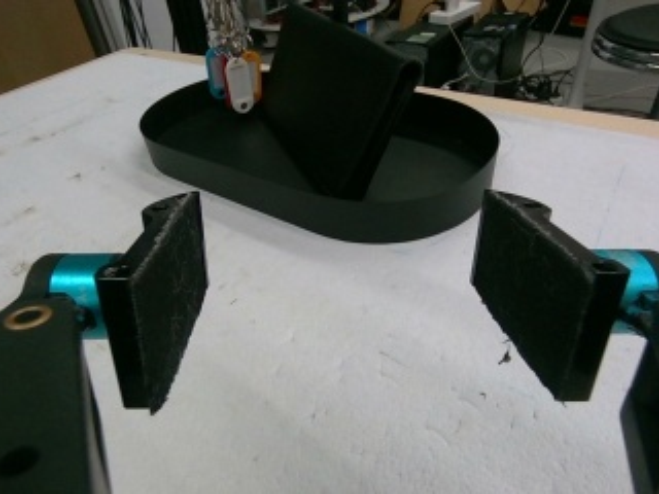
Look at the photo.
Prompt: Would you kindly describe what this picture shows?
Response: Two black gripper jaws face each other over a white tabletop, with a rounded black tray holding a folded black wallet-like item and some keys with colourful tags, and cables and equipment in the background.

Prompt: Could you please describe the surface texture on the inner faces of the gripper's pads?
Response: Rough and fuzzy, with frayed edges

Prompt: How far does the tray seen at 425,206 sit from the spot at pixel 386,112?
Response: 61 mm

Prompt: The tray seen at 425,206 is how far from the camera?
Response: 251 mm

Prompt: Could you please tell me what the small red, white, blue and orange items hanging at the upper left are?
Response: Plastic key tags

